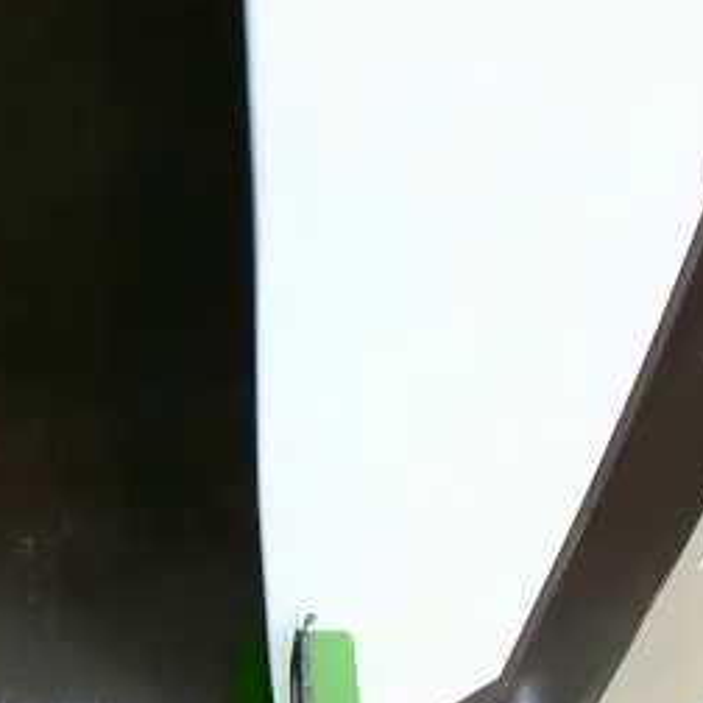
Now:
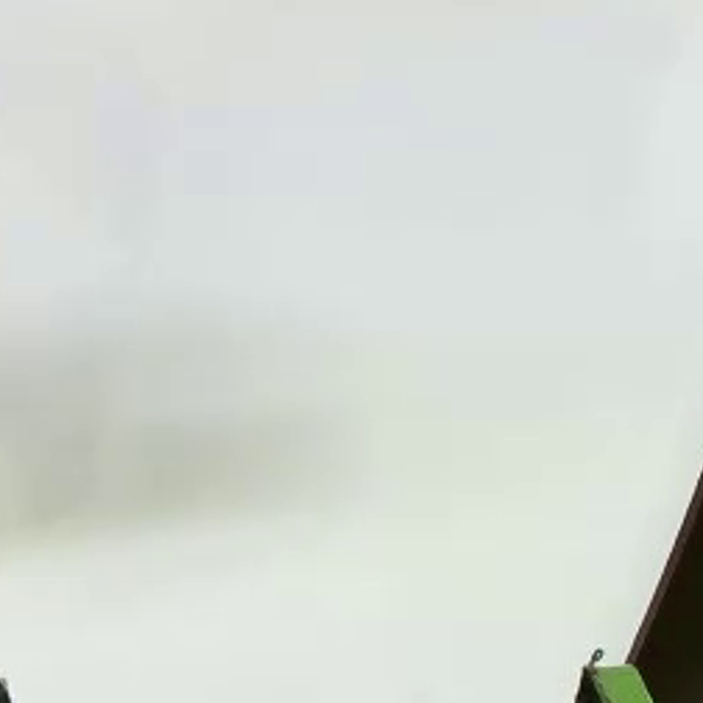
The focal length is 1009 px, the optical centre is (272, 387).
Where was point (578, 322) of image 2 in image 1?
[508, 278]
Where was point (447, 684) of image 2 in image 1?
[359, 652]
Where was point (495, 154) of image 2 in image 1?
[430, 102]
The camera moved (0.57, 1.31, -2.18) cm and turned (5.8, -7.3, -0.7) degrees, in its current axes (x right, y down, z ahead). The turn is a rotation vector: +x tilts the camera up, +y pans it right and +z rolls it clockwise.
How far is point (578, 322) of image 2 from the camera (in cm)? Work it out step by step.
In image 1: (508, 278)
Lens distortion: too large to triangulate
Depth by eye ≈ 21.5 cm
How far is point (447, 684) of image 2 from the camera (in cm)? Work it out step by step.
In image 1: (359, 652)
Lens distortion: too large to triangulate
Depth by eye ≈ 25.7 cm
